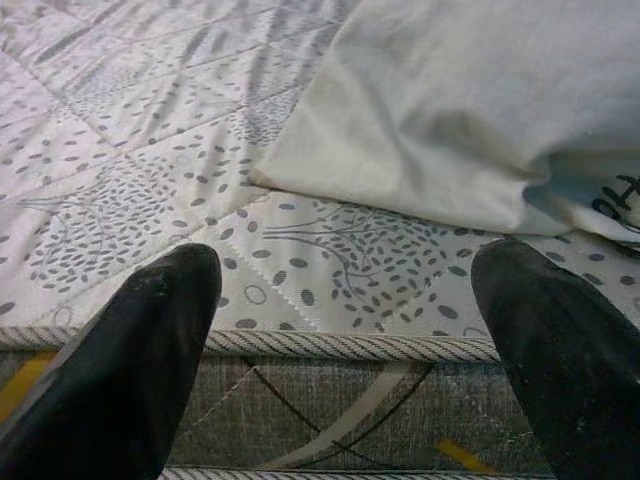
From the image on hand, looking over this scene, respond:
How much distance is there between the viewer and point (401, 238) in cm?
21.2

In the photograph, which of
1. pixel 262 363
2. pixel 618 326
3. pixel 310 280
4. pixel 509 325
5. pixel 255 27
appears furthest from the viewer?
pixel 255 27

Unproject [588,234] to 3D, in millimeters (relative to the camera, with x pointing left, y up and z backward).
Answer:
(-140, 3, -214)

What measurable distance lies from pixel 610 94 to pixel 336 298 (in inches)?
5.59

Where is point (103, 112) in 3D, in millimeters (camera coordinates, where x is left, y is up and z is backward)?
(170, 99, -317)

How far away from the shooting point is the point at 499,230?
0.701 ft

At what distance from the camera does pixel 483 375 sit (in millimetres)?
165

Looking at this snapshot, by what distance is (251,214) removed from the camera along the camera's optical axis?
0.225 m

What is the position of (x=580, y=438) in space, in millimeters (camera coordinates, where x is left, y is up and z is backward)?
(-40, -31, -64)

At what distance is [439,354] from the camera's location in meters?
0.166

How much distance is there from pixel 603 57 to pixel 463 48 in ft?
0.197

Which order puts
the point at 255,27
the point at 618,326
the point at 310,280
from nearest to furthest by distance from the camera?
the point at 618,326, the point at 310,280, the point at 255,27

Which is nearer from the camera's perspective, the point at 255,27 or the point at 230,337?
the point at 230,337

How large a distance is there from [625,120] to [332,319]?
0.146 meters

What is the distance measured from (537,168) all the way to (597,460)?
6.49 inches

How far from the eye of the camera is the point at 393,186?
0.744 feet

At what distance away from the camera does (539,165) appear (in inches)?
7.73

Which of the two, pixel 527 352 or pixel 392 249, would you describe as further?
pixel 392 249

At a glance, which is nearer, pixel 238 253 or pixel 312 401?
pixel 312 401

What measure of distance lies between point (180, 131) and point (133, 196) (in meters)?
0.075

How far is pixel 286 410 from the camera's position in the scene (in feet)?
0.561

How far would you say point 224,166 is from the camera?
0.851 feet
